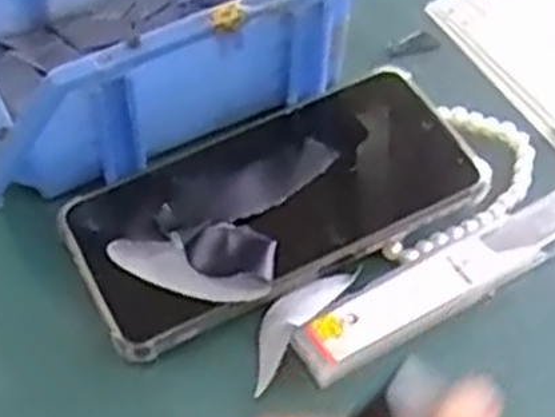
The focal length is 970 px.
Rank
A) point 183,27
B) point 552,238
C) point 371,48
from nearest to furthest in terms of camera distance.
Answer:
point 183,27, point 552,238, point 371,48

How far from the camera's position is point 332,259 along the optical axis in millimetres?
383

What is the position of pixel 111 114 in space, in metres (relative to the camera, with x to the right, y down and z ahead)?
(-0.066, -0.037, 0.381)

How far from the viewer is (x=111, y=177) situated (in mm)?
410

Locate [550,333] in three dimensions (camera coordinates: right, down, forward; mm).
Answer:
(105, 48, 377)

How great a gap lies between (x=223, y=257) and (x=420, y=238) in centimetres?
8.4

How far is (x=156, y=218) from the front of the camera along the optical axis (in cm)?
38.1

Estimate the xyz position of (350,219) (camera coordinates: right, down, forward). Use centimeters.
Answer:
(2.9, 0.5, 38.9)

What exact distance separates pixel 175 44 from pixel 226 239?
0.08m

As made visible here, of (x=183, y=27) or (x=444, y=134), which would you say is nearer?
(x=183, y=27)

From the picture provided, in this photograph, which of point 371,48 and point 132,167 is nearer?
point 132,167

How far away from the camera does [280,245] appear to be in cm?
37.9

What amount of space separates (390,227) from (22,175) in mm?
150

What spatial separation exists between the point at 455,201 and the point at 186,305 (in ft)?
0.39

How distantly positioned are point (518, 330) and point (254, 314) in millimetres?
101

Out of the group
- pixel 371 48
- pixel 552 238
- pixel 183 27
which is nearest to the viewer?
pixel 183 27

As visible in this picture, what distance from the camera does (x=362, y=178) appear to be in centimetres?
40.2

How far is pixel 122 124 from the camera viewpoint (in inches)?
15.36

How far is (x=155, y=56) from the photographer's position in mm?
369

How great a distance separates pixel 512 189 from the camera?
1.370ft

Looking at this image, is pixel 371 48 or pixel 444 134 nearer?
pixel 444 134

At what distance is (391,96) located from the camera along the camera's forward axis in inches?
16.94

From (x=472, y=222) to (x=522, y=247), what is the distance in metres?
0.02
